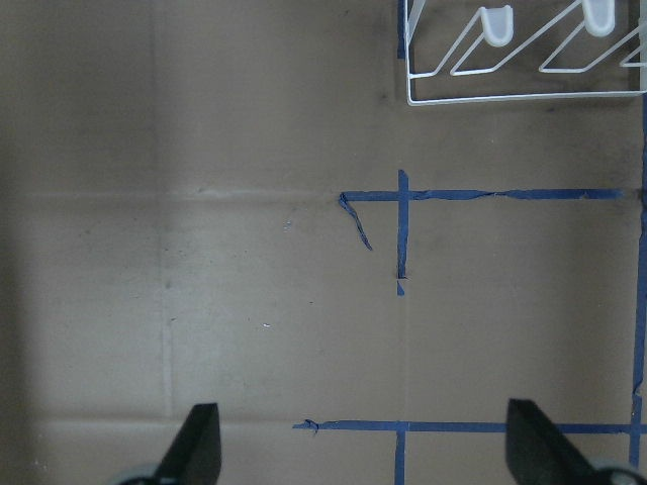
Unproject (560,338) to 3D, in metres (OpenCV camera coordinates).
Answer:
(0.237, 0.098, 0.475)

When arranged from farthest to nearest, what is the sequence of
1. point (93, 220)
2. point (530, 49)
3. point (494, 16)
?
point (93, 220), point (530, 49), point (494, 16)

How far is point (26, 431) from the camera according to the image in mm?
512

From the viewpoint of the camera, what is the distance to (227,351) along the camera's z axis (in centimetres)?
49.4

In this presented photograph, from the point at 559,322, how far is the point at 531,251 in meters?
0.08

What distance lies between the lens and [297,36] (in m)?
0.47

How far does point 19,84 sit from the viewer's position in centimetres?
48.5

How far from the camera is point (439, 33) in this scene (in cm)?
46.1

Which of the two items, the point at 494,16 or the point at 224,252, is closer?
the point at 494,16

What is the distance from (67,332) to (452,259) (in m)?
0.41

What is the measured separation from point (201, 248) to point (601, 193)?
0.41m

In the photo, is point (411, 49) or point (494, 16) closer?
point (494, 16)

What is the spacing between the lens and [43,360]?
1.656ft

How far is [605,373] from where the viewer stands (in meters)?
0.47

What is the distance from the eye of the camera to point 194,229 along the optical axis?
19.16 inches

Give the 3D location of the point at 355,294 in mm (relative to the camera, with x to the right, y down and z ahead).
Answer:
(30, 53, 482)

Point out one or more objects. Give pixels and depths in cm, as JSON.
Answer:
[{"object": "rack", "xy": [515, 96], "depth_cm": 45.9}]

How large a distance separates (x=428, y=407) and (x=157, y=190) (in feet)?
1.18
